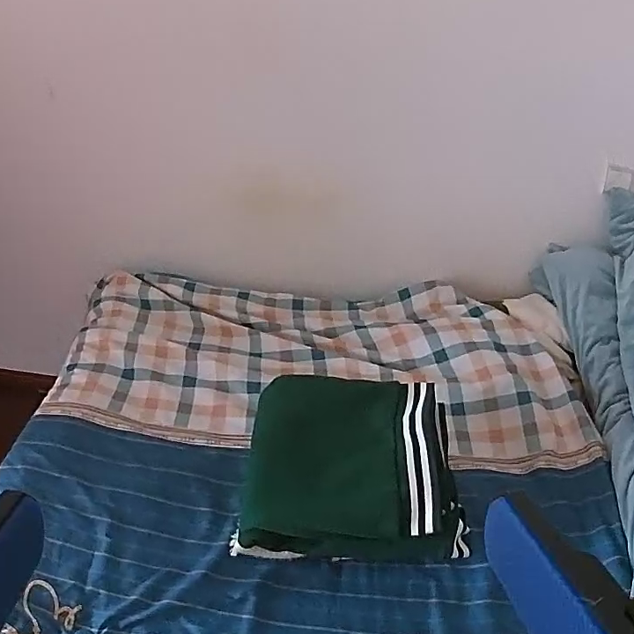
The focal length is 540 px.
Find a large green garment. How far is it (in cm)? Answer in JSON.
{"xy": [348, 460], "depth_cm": 91.5}
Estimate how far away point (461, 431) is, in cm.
114.9
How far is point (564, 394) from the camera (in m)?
1.166
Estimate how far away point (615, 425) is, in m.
1.039
